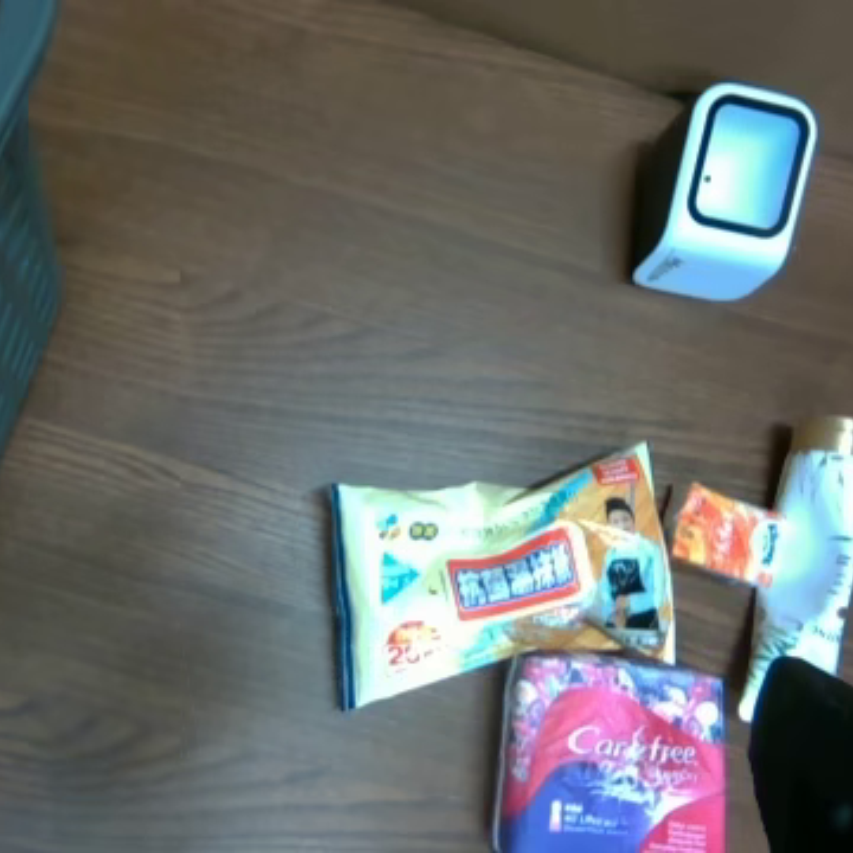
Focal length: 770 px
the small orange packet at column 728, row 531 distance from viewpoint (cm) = 51.4
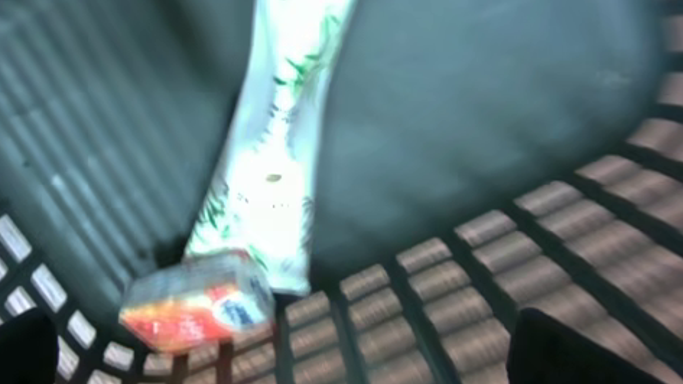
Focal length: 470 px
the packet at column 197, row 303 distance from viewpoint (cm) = 25.0
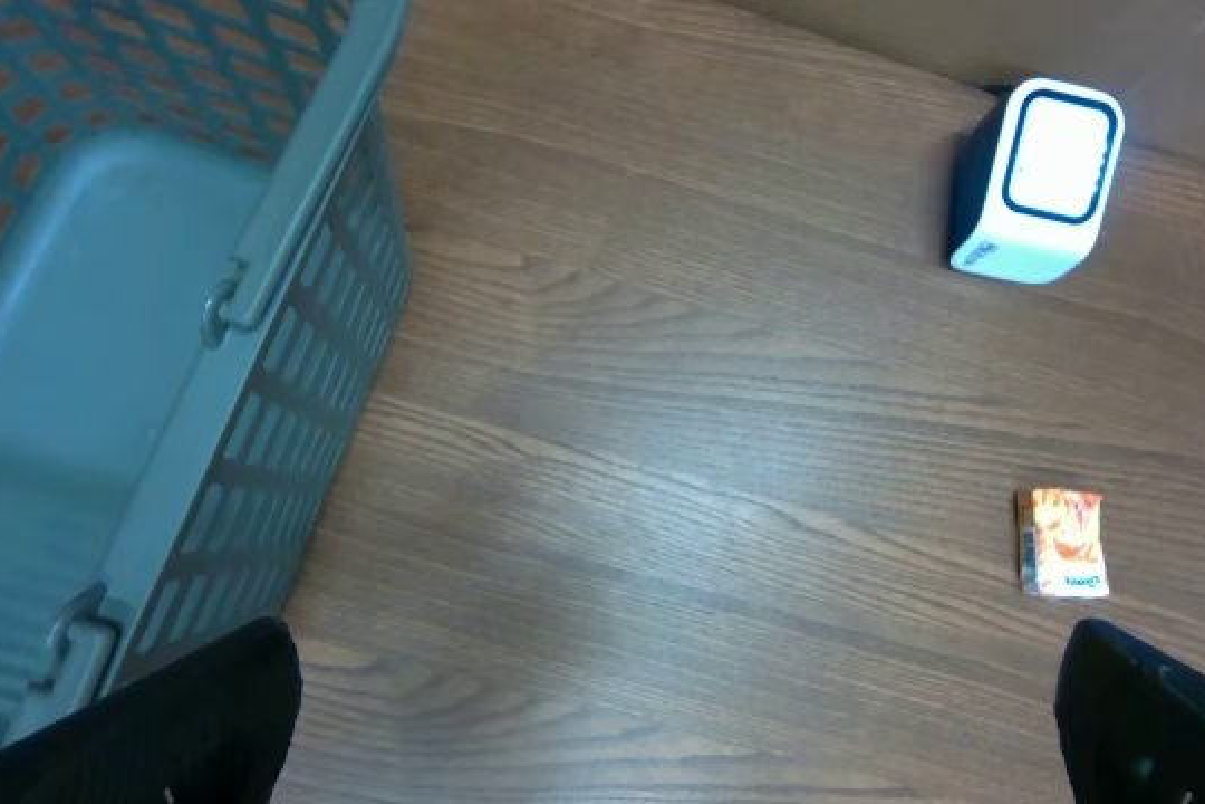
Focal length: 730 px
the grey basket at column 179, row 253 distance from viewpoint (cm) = 47.3
